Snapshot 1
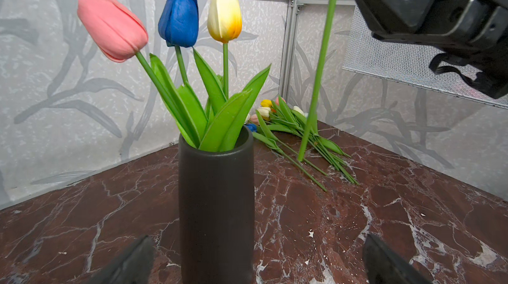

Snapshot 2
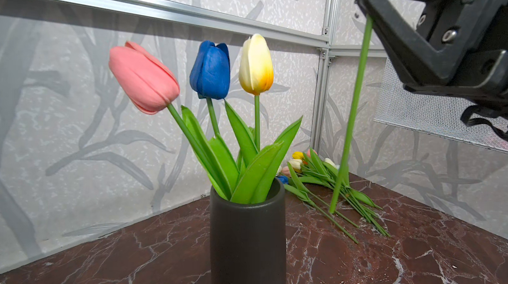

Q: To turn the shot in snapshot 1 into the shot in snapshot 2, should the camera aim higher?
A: yes
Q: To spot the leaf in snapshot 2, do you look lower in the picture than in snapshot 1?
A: yes
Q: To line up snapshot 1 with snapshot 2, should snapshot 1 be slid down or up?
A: down
